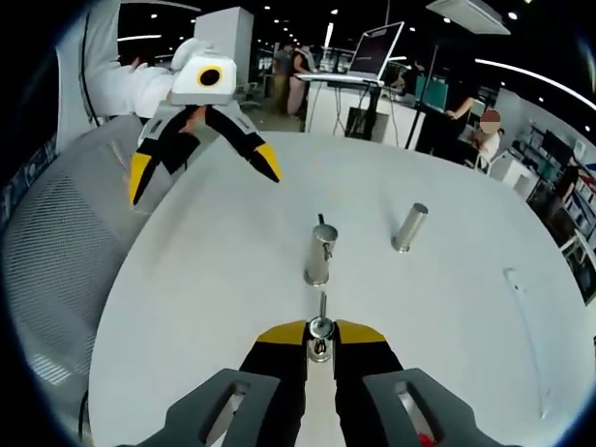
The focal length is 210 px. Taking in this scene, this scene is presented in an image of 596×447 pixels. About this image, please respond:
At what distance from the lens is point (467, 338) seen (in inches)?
5.53

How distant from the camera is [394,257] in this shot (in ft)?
0.739

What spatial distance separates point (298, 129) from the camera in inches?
111.16

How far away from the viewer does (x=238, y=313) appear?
167mm

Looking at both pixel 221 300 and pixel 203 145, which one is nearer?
pixel 221 300

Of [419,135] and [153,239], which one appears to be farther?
[419,135]

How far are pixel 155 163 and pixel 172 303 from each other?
0.137 m

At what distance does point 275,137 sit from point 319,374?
486 mm

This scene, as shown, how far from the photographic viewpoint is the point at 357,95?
1591 millimetres

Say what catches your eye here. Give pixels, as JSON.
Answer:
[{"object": "cotter pin", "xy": [322, 306]}]

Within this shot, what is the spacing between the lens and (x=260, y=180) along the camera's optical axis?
328 millimetres

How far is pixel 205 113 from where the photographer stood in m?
0.218

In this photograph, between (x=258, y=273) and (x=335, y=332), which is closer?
(x=335, y=332)

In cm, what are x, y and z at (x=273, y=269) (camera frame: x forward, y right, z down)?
(20.6, -2.5, 4.7)

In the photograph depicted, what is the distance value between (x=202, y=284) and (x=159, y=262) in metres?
0.070

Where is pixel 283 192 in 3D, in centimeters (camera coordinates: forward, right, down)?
(30.7, -2.1, -4.7)

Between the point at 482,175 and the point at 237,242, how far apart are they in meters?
0.835

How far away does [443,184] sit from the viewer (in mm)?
392
